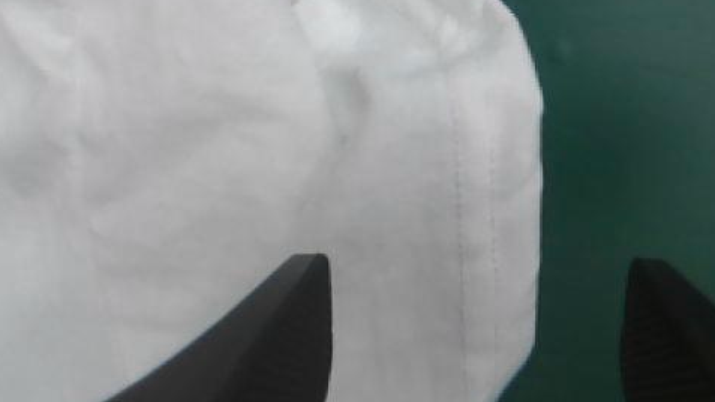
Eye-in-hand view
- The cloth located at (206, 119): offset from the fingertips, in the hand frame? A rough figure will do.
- Left 58 millimeters, up 16 millimeters, forward 46 millimeters
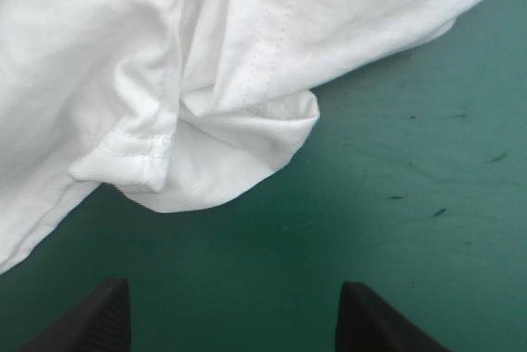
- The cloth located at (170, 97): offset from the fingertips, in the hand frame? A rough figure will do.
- Left 22 millimeters, up 47 millimeters, forward 60 millimeters
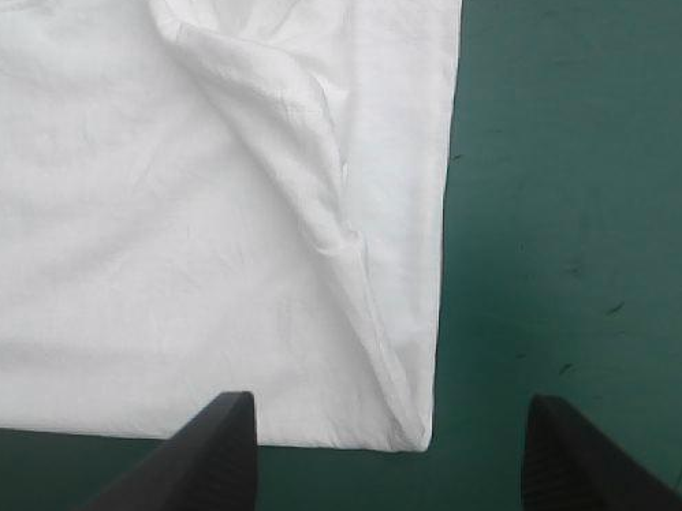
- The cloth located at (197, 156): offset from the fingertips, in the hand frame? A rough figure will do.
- Left 84 millimeters, up 12 millimeters, forward 194 millimeters
